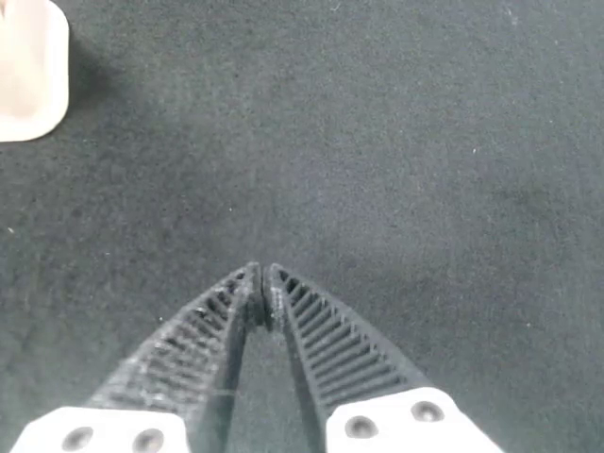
The depth of pixel (361, 351) is 97 millimeters.
The z-distance from the camera to pixel (593, 252) is 204 millimeters.
The depth of pixel (75, 261) is 173 millimeters.
From where the picture was taken, pixel (78, 79) is about 196 millimeters away.
The distance between the lens and pixel (325, 167) is 199 millimeters.
The range from the camera to pixel (33, 161) is 183 millimeters.
The distance between the lens and pixel (79, 171) is 184 millimeters.
The vector from pixel (33, 161) to pixel (325, 167) has a length of 126 millimeters.
